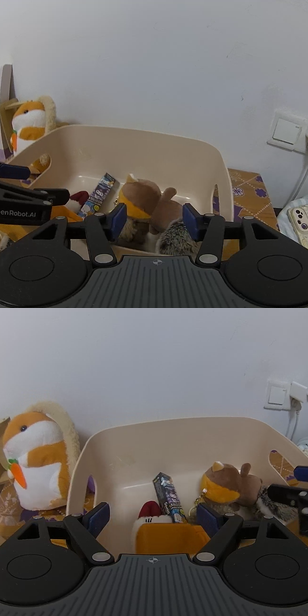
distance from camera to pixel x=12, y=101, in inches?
17.1 in
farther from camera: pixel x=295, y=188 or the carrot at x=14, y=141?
pixel x=295, y=188
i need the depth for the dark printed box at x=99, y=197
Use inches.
11.2 in
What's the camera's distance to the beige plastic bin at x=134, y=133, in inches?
11.8 in
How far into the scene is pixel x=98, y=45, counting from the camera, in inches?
13.8 in
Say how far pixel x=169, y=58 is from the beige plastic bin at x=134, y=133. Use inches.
7.2 in
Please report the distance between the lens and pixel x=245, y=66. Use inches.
12.1 in
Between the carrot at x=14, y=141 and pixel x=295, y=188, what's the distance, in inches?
29.7 in
